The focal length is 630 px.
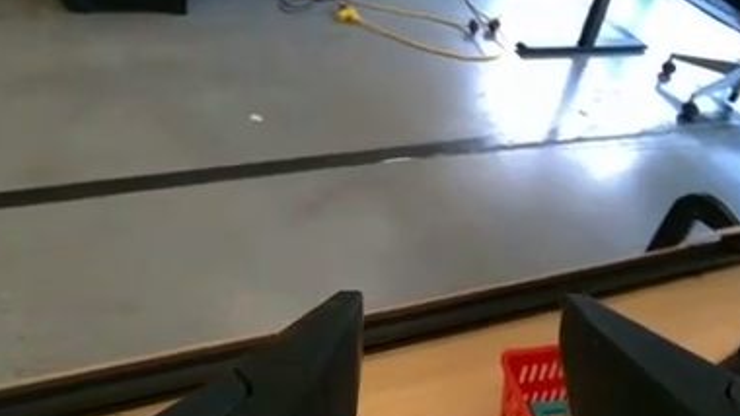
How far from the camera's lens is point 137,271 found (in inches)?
61.29

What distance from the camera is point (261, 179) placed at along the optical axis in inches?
74.61

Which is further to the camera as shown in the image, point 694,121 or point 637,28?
point 637,28

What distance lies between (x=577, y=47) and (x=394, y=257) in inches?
70.46

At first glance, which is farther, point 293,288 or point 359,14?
point 359,14

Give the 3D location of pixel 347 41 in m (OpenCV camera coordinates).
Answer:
(-0.090, -0.704, 2.678)

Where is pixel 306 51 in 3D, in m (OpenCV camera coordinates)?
(-0.251, -0.632, 2.562)

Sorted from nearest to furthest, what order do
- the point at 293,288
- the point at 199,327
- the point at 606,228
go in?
the point at 199,327 < the point at 293,288 < the point at 606,228

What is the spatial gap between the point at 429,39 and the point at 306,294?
1.631 metres

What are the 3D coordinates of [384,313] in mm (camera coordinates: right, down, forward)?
(11, 74, 441)

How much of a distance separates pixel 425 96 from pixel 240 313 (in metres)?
1.266

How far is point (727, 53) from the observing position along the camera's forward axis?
314.7cm

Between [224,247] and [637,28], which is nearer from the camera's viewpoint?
[224,247]

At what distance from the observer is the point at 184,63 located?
2348mm

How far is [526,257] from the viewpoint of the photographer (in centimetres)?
180.2

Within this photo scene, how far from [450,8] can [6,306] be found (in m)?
2.386

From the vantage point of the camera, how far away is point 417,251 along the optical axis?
175.0 centimetres

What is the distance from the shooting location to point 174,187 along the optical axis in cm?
181.5

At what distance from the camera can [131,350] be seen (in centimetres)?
137.8

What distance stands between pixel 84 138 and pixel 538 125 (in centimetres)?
157.6

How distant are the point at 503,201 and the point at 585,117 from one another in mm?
760

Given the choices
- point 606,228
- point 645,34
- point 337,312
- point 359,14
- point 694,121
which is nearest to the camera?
point 337,312

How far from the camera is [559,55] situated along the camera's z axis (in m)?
2.913
